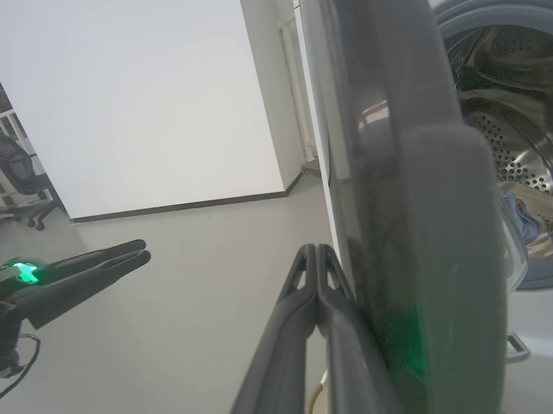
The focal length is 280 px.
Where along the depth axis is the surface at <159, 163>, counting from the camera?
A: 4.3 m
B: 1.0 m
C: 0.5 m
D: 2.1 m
D: 2.1 m

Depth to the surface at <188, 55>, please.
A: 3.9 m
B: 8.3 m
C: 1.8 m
C: 1.8 m

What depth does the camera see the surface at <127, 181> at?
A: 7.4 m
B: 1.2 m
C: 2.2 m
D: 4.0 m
C: 2.2 m

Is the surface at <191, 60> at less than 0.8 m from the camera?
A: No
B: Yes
A: No

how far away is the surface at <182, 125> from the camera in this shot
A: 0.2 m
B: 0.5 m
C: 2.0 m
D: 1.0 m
C: 2.0 m

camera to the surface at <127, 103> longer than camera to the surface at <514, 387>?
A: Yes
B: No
A: Yes

